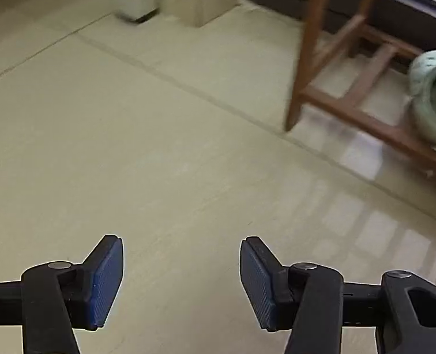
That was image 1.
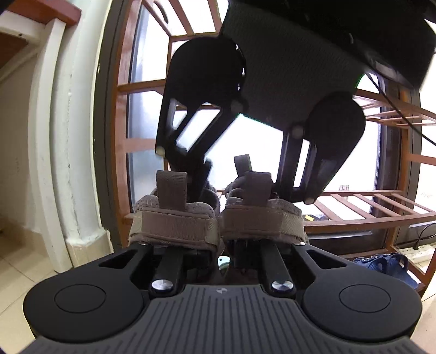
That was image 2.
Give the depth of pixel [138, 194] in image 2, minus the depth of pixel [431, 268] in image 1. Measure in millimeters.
185 mm
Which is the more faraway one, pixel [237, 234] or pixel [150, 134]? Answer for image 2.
Pixel [150, 134]
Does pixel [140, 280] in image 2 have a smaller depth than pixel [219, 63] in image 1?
Yes
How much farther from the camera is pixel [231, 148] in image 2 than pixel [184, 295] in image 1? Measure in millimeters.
163 mm
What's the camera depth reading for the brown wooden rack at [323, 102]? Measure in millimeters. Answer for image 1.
472 mm
